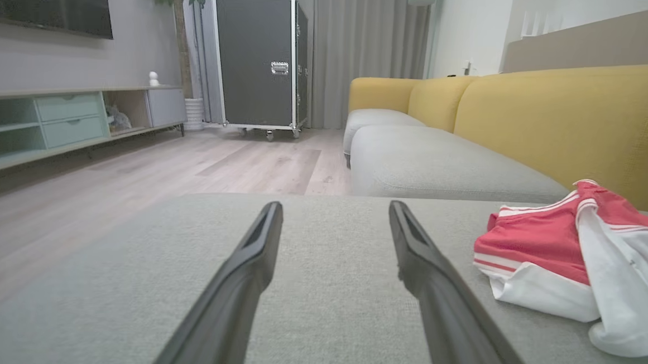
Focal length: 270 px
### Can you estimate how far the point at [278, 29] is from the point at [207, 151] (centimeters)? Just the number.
124.2

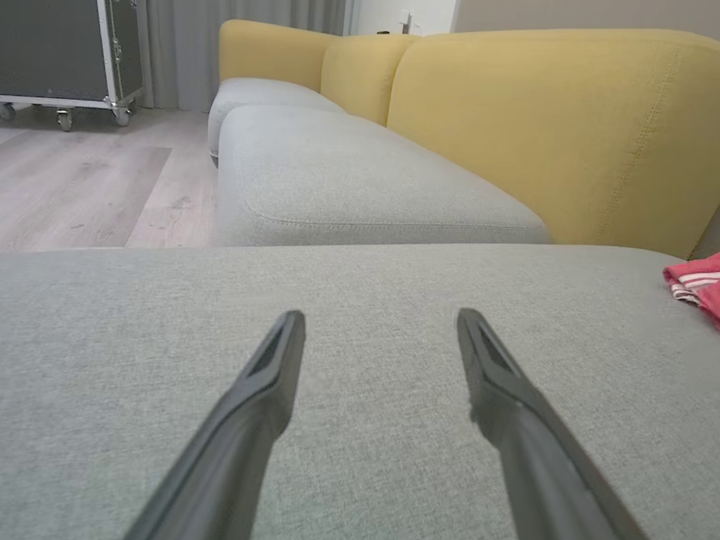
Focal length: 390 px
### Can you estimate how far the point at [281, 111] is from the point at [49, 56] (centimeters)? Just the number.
161.8

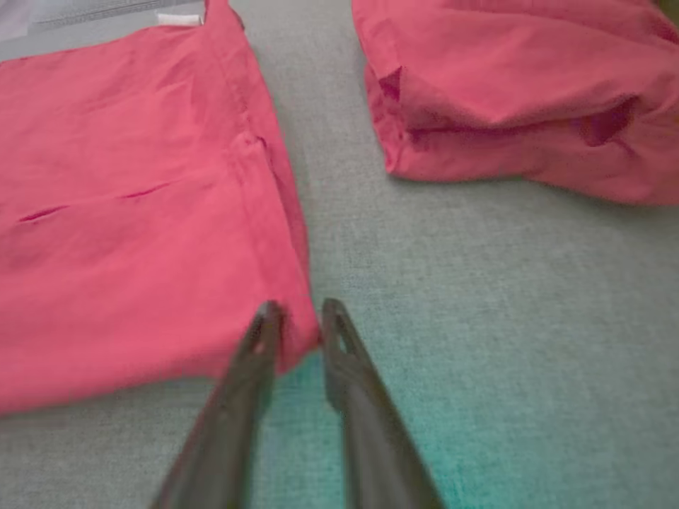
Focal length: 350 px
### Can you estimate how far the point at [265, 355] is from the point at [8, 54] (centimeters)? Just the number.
33.2

